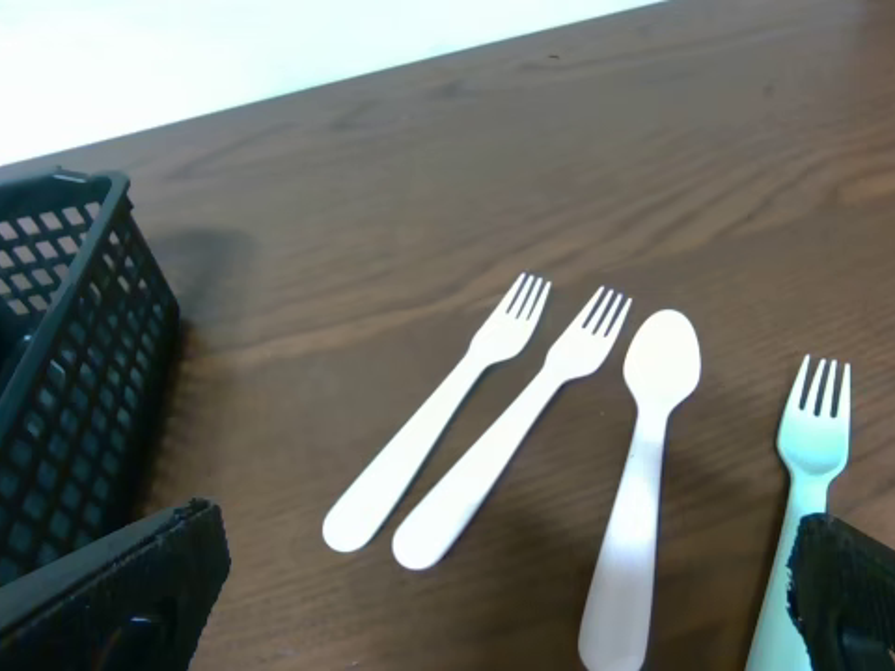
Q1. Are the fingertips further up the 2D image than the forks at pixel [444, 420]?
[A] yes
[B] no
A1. B

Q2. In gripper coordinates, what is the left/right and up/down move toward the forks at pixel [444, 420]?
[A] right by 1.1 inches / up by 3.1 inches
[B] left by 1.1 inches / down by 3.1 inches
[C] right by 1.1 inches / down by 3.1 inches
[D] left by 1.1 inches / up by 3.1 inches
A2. B

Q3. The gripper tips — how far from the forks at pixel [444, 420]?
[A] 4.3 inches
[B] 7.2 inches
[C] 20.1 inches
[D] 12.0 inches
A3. B

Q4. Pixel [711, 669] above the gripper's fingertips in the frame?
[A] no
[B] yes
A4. A

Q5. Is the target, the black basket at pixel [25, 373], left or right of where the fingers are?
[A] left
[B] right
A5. A

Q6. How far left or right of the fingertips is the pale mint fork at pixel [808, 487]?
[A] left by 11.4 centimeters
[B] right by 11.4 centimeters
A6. B

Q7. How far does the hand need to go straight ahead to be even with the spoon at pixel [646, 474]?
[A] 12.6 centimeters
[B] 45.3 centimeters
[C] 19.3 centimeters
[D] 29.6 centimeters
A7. A

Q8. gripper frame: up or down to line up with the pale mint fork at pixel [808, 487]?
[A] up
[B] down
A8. B

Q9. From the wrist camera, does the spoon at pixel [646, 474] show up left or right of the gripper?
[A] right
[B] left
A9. A

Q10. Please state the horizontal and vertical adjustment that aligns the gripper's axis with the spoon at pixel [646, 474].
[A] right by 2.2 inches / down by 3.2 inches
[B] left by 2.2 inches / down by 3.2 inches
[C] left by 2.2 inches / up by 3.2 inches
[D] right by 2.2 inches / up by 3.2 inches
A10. A

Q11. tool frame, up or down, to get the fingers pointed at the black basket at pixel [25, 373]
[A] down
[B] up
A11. A

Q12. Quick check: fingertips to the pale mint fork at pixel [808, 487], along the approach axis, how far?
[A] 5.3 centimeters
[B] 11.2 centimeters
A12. B

